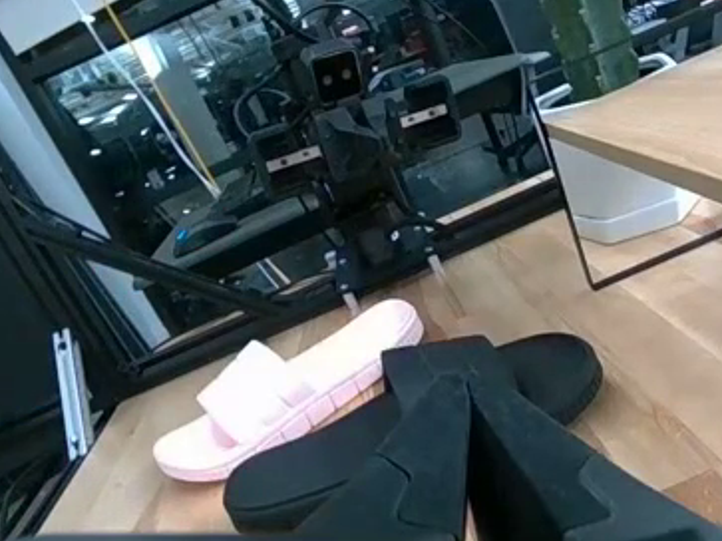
Question: distance camera the surface at (307, 317)
Use a full sentence.
Answer: The surface at (307, 317) is at a depth of 78 centimetres.

Question: distance camera the surface at (390, 243)
Use a full sentence.
Answer: The surface at (390, 243) is at a depth of 76 centimetres.

Question: distance camera the surface at (86, 2)
Use a full sentence.
Answer: The surface at (86, 2) is at a depth of 359 centimetres.

